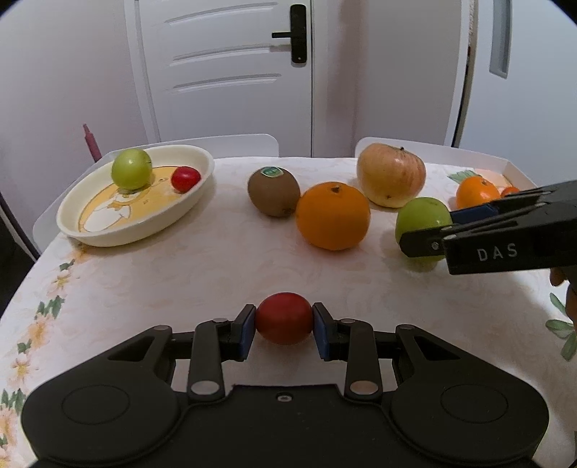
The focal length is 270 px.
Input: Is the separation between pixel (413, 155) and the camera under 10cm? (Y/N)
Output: N
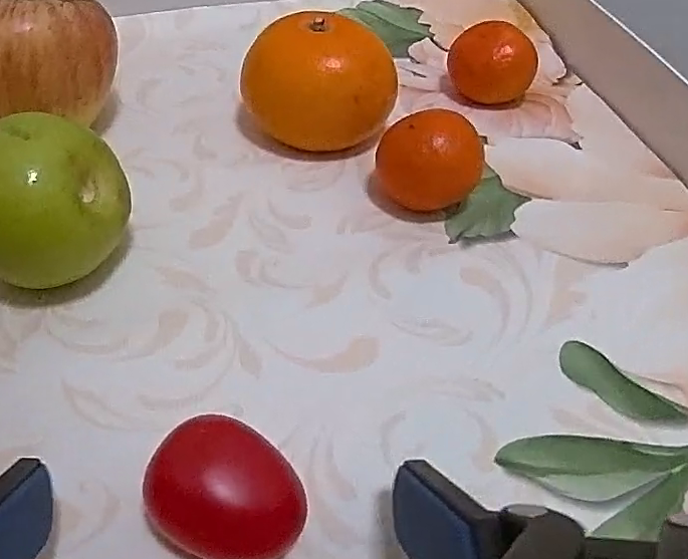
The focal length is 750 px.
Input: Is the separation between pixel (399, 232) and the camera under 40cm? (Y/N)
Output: Y
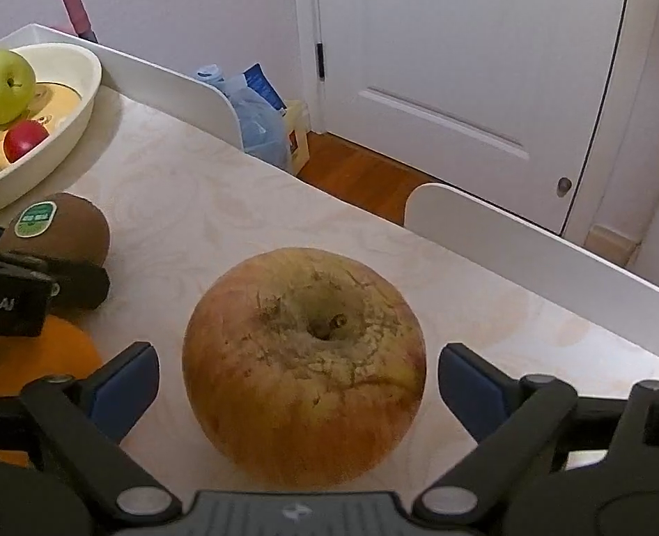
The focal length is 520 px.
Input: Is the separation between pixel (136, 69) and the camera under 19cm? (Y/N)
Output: N
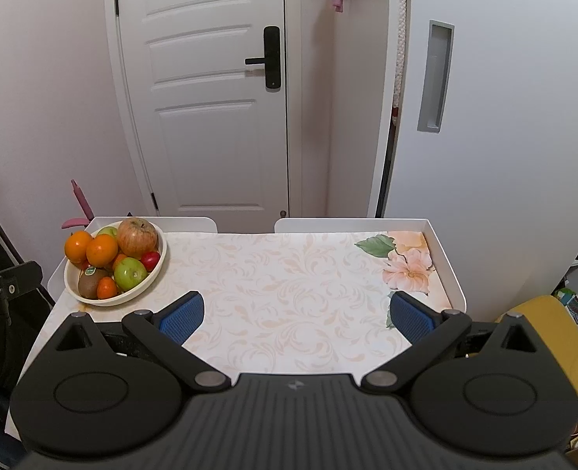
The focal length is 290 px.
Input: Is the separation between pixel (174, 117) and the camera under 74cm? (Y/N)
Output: N
